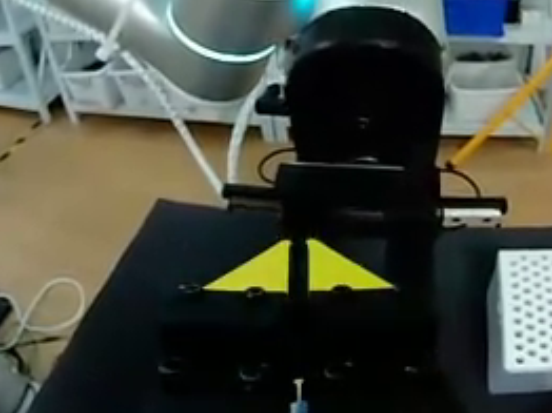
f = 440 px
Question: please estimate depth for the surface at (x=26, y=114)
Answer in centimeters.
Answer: 240.0 centimeters.

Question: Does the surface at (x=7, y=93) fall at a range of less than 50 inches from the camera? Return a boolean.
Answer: False

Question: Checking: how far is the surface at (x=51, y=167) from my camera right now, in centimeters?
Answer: 199.3 centimeters.

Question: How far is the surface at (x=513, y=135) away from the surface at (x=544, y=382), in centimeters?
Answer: 167.7 centimeters.

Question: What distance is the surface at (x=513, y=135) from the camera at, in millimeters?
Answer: 1729 millimeters.

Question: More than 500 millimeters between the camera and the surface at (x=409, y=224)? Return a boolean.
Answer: False

